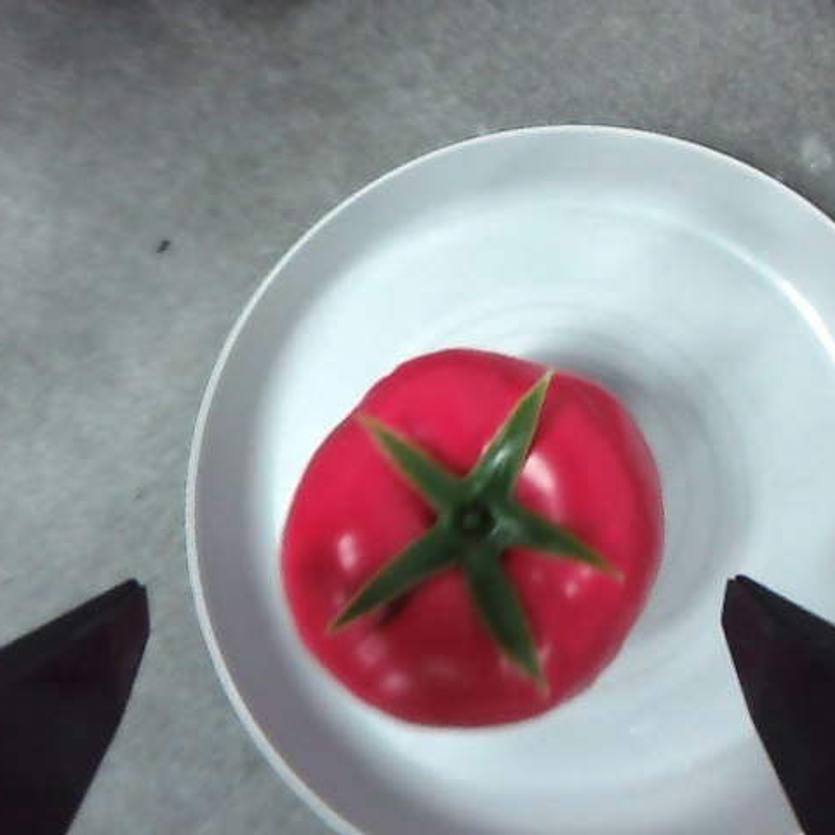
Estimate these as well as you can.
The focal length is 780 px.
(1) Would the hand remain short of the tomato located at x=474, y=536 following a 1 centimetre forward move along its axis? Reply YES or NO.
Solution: YES
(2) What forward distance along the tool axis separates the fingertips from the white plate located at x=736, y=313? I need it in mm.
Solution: Estimated 90 millimetres.
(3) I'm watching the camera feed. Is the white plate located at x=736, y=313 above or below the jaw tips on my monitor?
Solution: The white plate located at x=736, y=313 appears above the jaw tips in the image.
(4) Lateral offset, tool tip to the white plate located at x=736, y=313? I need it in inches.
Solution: I'd say 3.0 inches right.
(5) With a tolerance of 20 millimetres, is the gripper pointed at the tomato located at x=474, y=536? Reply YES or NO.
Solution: YES
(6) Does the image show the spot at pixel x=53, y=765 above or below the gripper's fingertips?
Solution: In the image, the spot at pixel x=53, y=765 is below the gripper's fingertips.
